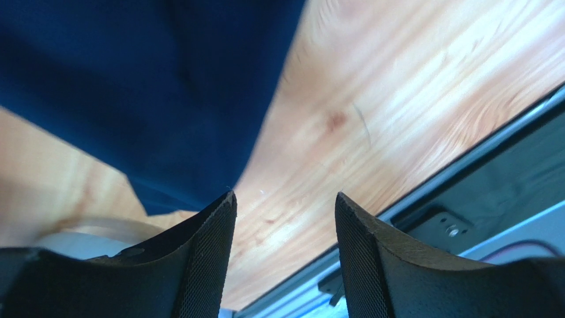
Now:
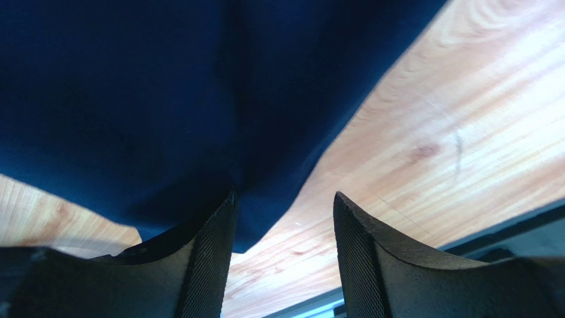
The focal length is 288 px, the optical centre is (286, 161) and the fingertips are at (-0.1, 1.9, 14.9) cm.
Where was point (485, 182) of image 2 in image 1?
[394, 143]
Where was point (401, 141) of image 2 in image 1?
[316, 114]
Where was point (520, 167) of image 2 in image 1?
[414, 127]
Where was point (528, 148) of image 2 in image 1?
[412, 111]
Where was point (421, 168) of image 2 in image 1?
[340, 135]
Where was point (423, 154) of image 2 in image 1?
[336, 123]
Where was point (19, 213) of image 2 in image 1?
[55, 195]
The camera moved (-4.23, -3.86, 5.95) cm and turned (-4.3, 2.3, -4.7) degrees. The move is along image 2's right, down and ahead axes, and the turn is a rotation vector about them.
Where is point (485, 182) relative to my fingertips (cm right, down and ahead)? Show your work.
In image 1: (394, 143)
Lens distortion: small
Without the rotation = (394, 143) rotated by (4.3, -2.3, 4.7) degrees = (384, 130)
Shift in x = 384 - 485 = -101 px
Pixels from centre = 384 - 286 = 98 px
Depth = (focal length * move right - pixels from centre * move ahead) / shift = (288 * (-4.23) - 98 * 5.95) / (-101) = (-1218.24 - 583.1) / (-101) = -1801.34 / (-101) = 17.8 cm
Right of the camera ~ 12.5 cm
Down from the camera ~ 1.3 cm
Offset = (right, down, depth) - fingertips = (12.5, 1.3, 17.8) - (-0.1, 1.9, 14.9) = (12.6, -0.6, 2.9) cm
Between the fingers? no
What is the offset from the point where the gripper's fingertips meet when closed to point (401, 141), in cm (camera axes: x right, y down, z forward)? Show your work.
In image 1: (316, 114)
Lens distortion: small
Without the rotation = (316, 114) rotated by (4.3, -2.3, 4.7) degrees = (309, 94)
Shift in x = 309 - 401 = -92 px
Pixels from centre = 309 - 286 = 23 px
Depth = (focal length * move right - pixels from centre * move ahead) / shift = (288 * (-4.23) - 23 * 5.95) / (-92) = (-1218.24 - 136.85) / (-92) = -1355.09 / (-92) = 14.7 cm
Right of the camera = (x - centre x) * depth / focal length = (401 - 286) * 14.7 / 288 = 5.9 cm
Down from the camera = (y - centre y) * depth / focal length = (141 - 161) * 14.7 / 288 = -1.0 cm
Offset = (right, down, depth) - fingertips = (5.9, -1.0, 14.7) - (-0.1, 1.9, 14.9) = (6.0, -2.9, -0.2) cm
Between the fingers? no
